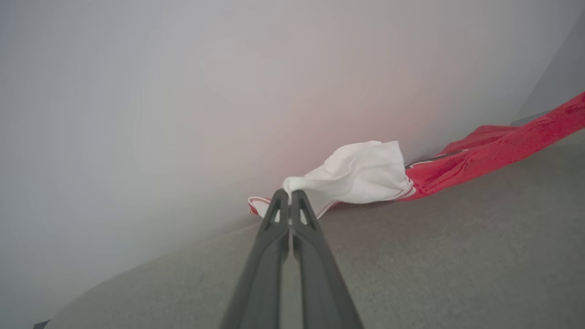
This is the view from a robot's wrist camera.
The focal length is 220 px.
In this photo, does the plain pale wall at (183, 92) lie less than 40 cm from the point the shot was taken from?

yep

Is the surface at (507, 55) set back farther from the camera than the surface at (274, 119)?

yep

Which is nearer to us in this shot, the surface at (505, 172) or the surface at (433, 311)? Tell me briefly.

Closer: the surface at (433, 311)

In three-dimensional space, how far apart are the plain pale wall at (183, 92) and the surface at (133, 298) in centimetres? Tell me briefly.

Close to 24.3 cm.

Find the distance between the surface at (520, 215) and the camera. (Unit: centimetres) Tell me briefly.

That's 21.6 cm.

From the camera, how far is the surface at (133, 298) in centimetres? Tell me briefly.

I'd estimate 21.9 cm.

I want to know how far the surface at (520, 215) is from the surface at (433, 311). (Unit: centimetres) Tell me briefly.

They're about 14.5 cm apart.

